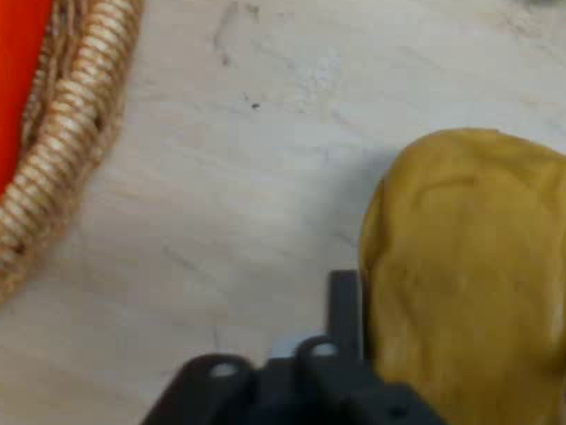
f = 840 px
> How far does the surface at (562, 136) lie from the point of view of this shot? I need it in cm.
25.2 centimetres
> Camera distance of the wooden cutting board at (312, 88)? I need it in cm.
26.0 centimetres
> Need depth of the wicker basket at (74, 104) from the camera. I need it in cm.
19.1 centimetres
> If I'm looking through this camera, how far away is the brown-yellow potato at (477, 270)? I need it in cm.
18.0 centimetres
> Give me the depth of the surface at (229, 236). I need it in cm.
24.8 centimetres
> Along the optical axis, what's the offset from the surface at (78, 52) to the surface at (67, 7)? I need it in cm.
6.0 centimetres
> How long would a straight line from the brown-yellow potato at (477, 270) to the wooden cutting board at (312, 88) be? I need it in cm.
10.0 centimetres
